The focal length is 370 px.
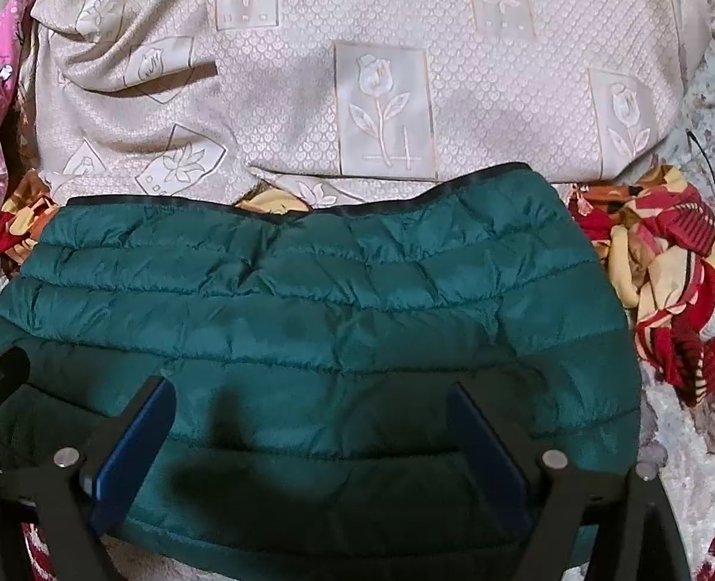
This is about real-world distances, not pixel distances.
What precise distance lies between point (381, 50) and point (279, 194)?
0.224m

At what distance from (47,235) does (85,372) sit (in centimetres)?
18.8

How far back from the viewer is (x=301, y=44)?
35.2 centimetres

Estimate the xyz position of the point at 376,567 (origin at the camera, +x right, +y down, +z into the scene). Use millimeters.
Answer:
(11, 107, 112)

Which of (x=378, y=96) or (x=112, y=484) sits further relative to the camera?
(x=378, y=96)

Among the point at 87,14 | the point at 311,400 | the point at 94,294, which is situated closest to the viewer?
the point at 311,400

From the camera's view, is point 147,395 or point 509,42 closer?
point 147,395

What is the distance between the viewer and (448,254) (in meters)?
0.223

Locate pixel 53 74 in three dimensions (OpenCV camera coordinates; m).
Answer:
(-0.538, -0.398, 0.395)

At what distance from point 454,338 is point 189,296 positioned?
0.141 metres

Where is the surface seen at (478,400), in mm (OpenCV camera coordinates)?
(36, 32, 98)

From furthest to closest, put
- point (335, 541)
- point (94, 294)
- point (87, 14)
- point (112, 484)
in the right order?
point (87, 14) → point (94, 294) → point (335, 541) → point (112, 484)

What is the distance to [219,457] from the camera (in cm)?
12.8

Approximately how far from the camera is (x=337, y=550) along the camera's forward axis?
0.114 meters

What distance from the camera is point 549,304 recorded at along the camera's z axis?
18.1cm

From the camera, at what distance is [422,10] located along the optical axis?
0.357m

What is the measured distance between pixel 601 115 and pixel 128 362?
1.724ft

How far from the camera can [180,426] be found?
132 mm

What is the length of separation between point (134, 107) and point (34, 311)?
15.29 inches

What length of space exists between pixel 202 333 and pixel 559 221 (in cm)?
23.4

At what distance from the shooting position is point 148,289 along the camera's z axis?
0.188 metres

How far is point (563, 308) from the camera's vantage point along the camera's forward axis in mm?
177

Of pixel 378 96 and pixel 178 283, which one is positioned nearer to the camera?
pixel 178 283
